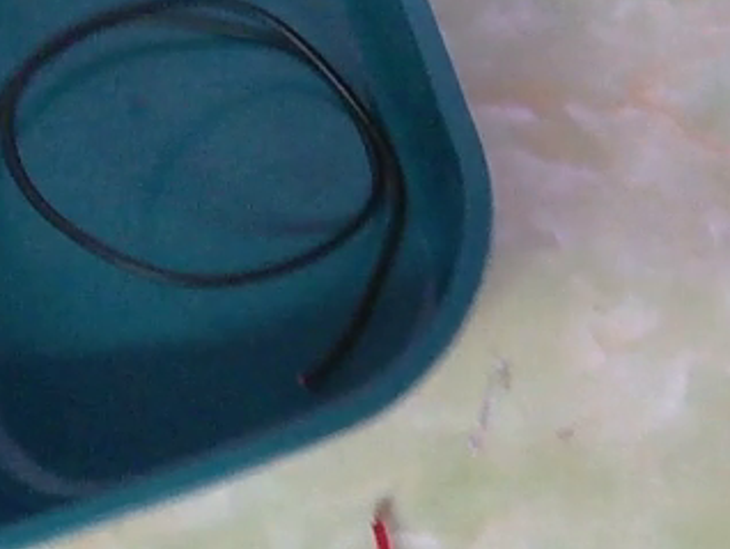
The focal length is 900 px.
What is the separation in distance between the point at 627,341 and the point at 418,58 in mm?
96

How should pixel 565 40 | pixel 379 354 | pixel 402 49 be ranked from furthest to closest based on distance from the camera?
pixel 565 40 > pixel 379 354 > pixel 402 49

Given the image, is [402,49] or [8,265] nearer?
[402,49]

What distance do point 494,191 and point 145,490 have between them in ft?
0.425

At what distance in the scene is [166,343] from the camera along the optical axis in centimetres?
25.9

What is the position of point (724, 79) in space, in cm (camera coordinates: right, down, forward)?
(10.5, -5.7, 25.7)

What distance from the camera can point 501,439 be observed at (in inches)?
9.40

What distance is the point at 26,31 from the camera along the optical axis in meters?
0.293

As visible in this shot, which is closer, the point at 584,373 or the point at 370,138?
the point at 584,373

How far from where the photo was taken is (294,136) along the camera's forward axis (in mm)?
270

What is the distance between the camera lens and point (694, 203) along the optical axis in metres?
0.248

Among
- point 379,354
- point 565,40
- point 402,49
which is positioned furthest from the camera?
point 565,40

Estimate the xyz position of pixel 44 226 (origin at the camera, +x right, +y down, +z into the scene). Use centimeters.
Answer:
(-9.1, -1.3, 27.5)

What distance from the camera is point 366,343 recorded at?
9.75 inches

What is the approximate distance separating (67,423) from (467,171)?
13.9 cm

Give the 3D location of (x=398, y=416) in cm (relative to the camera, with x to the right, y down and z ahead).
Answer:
(0.9, 3.9, 24.5)

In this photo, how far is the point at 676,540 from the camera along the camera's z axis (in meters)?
0.223

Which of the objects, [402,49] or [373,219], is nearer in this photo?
[402,49]

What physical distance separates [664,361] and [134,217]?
0.514 feet

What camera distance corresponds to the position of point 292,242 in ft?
0.857

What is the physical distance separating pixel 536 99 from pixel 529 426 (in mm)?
96

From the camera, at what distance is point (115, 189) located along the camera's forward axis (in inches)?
10.82
